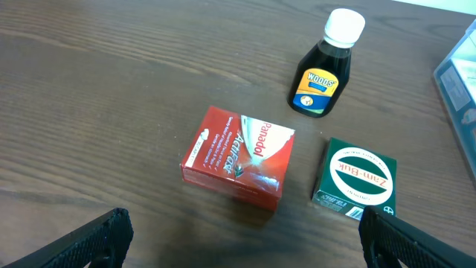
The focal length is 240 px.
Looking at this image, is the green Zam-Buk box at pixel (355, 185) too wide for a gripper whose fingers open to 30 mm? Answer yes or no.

yes

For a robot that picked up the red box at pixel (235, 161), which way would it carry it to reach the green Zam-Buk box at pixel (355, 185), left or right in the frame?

right

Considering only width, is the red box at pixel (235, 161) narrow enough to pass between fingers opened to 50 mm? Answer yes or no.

no

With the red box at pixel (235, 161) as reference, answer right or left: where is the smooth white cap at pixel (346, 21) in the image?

right

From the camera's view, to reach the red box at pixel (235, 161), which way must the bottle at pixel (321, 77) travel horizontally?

left

